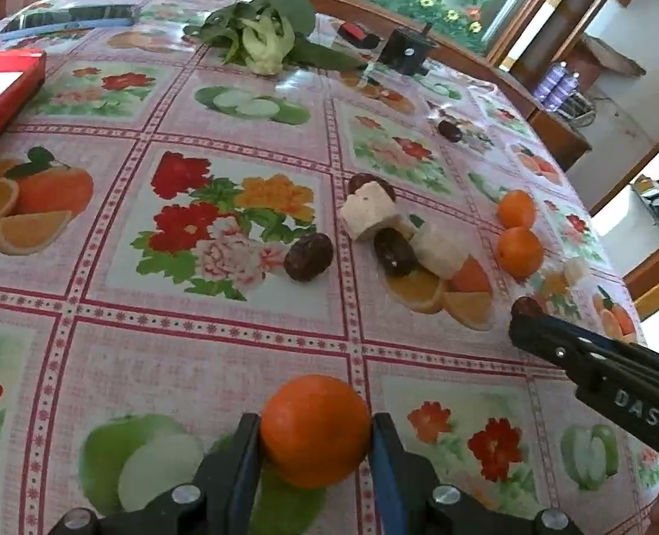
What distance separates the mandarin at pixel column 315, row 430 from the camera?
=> About 9.5 centimeters
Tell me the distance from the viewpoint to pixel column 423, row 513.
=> About 6.5 centimeters
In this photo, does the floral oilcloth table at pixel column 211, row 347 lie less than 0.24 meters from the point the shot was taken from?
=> Yes
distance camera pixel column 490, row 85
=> About 61.2 centimeters
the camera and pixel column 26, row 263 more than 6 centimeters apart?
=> Yes
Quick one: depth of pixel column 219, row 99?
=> About 24.4 centimeters
